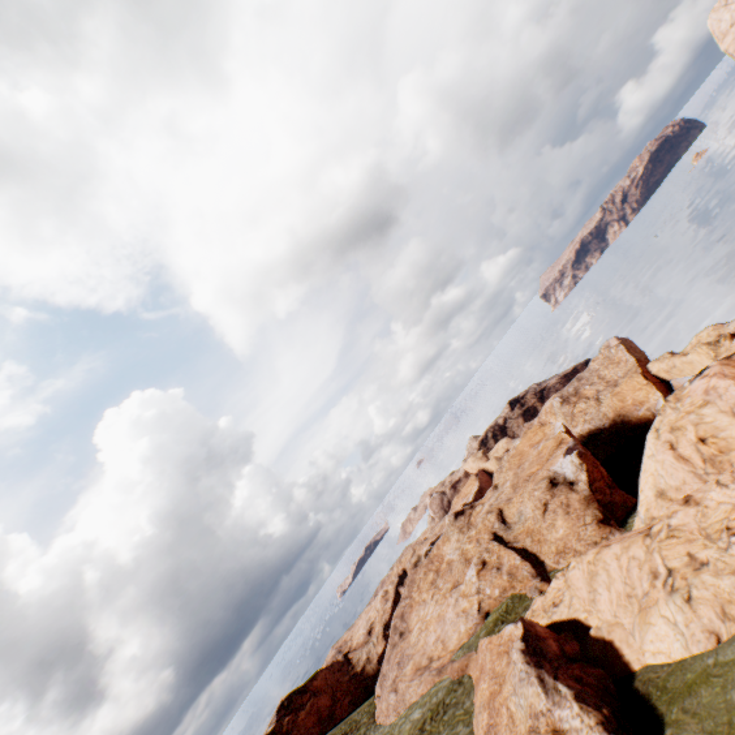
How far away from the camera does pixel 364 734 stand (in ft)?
126

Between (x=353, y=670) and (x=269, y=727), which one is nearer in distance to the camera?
(x=269, y=727)

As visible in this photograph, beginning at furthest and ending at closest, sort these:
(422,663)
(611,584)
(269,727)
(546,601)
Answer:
(269,727), (422,663), (546,601), (611,584)

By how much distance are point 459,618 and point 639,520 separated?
2118cm

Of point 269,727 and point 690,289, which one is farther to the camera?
point 690,289

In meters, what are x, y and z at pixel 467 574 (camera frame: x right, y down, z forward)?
(10.09, 21.09, 42.65)

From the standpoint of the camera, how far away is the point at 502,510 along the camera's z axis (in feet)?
155

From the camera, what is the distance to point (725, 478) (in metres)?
17.8

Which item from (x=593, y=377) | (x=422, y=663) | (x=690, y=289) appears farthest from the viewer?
(x=690, y=289)

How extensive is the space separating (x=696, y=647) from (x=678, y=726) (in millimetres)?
3448

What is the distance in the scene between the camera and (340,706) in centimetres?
5528

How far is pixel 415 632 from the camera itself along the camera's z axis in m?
46.4

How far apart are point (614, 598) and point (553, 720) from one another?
7367 mm

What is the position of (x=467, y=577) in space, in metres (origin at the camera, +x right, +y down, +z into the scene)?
(10.04, 21.39, 42.46)

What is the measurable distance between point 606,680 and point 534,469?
34.2 meters

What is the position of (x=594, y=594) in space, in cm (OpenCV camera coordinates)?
(1231, 1238, 2302)

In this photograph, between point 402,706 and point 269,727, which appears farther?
point 269,727

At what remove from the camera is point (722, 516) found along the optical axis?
17.3 m

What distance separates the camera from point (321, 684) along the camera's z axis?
57617 millimetres

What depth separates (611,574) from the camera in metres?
22.1

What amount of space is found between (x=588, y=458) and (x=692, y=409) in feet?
50.1

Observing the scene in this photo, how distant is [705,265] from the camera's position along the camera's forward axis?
79229 mm

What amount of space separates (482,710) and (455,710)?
15.6ft
